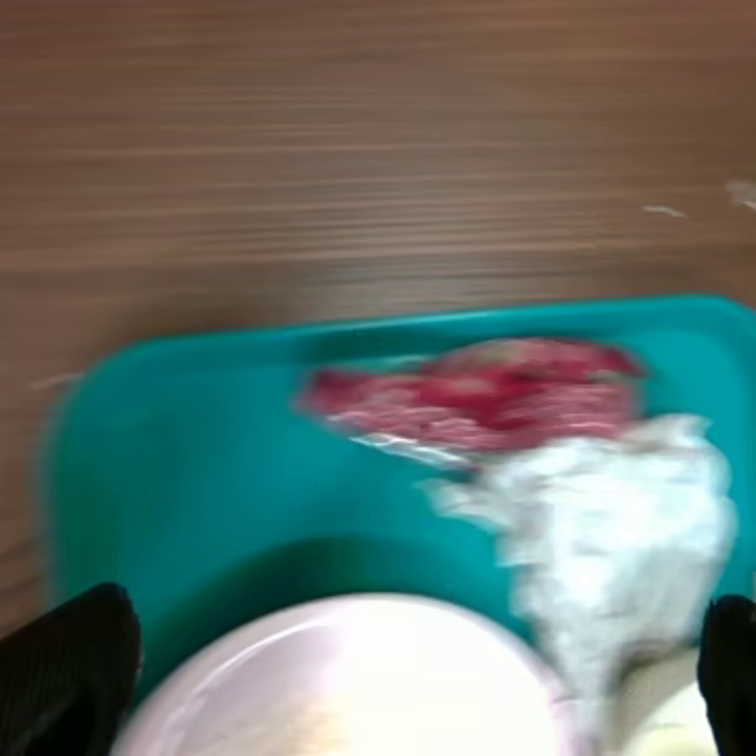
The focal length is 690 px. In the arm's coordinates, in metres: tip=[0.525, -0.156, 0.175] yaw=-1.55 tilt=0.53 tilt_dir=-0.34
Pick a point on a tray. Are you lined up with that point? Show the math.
Tray: at (244, 515)
Where the gripper would land: (325, 480)
Gap right in the picture ≈ -0.031 m
Gap up in the picture ≈ -0.013 m
Picture right, in the arm's axes = (cos(yaw), sin(yaw)) = (cos(-1.55), sin(-1.55)) = (0.021, -1.000)
Picture up, in the arm's axes = (-sin(yaw), cos(yaw)) = (1.000, 0.021)
Move = gap right * picture right + gap up * picture up = -0.031 * (0.021, -1.000) + (-0.013) * (1.000, 0.021) = (-0.014, 0.031) m
Target = tip + move = (0.525, -0.156) + (-0.014, 0.031) = (0.511, -0.125) m
Distance to move = sqrt((-0.014)^2 + 0.031^2) = 0.034 m
Lined up (within 0.02 m)? 0.034 >= 0.02, so no
